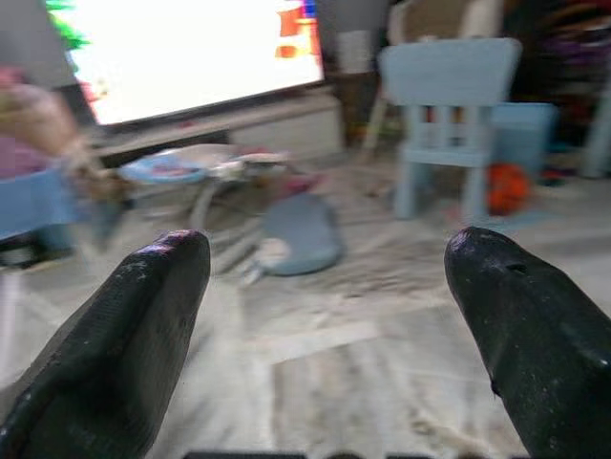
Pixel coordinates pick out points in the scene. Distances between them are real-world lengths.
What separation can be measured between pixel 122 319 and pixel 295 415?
95.9 centimetres

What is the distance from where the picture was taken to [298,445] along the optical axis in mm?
868

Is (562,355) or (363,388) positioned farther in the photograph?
(363,388)

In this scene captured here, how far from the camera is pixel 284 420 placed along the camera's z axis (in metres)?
0.917

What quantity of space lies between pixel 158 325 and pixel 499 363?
0.067 metres

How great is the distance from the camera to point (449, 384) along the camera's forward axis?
92.0cm

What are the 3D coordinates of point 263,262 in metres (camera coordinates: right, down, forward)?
(-0.149, 0.109, 1.304)

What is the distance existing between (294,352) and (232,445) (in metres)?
0.270

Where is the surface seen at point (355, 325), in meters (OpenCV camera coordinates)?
(0.135, 0.269, 1.097)

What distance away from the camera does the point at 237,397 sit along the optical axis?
3.212 feet

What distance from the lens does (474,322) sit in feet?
0.290

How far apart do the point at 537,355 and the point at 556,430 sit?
0.039 feet

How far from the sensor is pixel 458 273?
0.314 ft

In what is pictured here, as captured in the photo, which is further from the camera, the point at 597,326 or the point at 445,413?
the point at 445,413

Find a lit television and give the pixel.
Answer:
(190, 54)

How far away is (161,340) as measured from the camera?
0.231ft

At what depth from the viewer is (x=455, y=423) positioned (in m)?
0.855

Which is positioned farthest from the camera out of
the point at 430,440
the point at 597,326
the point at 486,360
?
the point at 430,440
